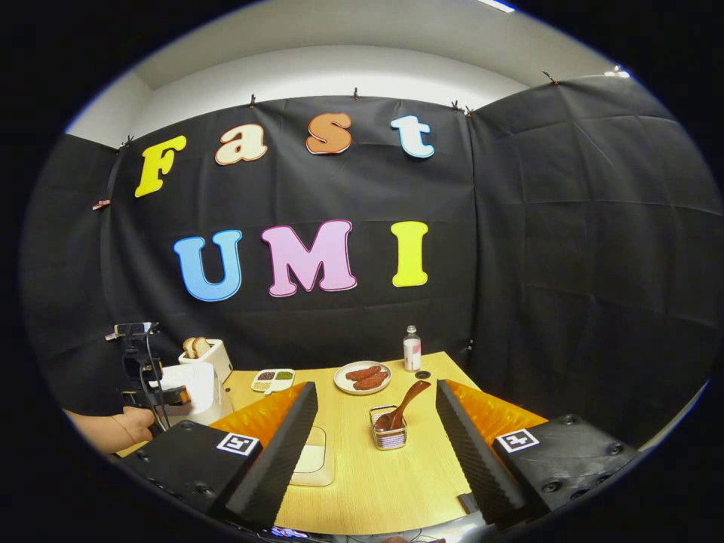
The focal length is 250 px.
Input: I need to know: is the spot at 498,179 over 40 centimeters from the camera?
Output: yes
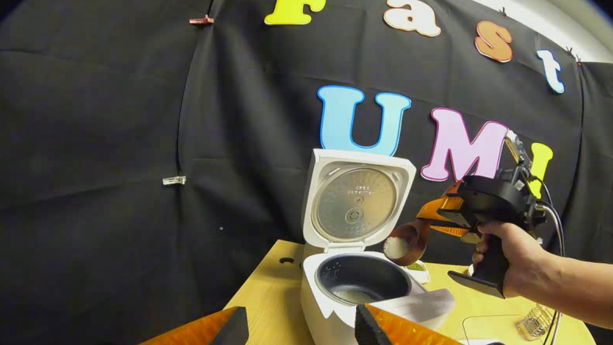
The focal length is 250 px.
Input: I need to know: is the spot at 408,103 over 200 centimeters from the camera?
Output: no
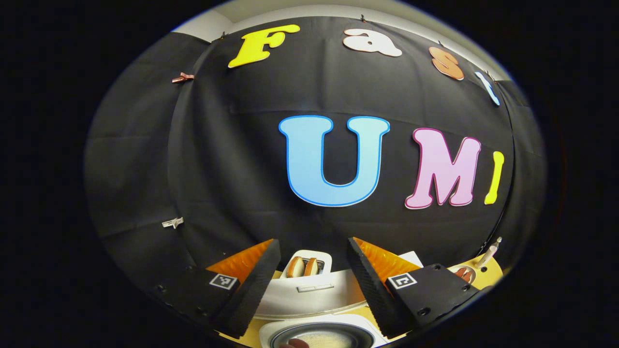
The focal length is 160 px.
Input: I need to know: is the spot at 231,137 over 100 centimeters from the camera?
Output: no
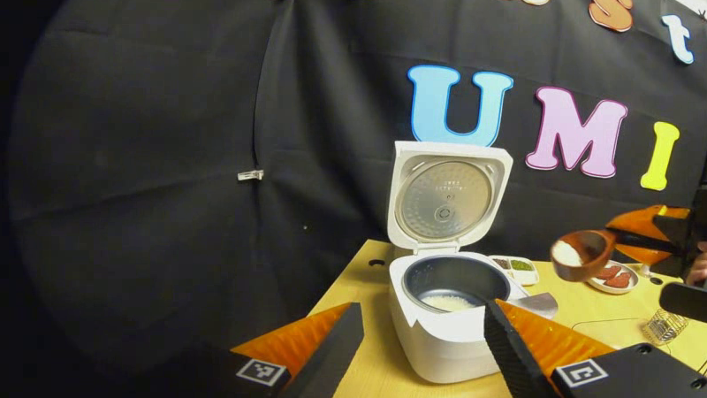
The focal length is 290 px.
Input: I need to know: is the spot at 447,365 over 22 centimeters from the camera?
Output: yes
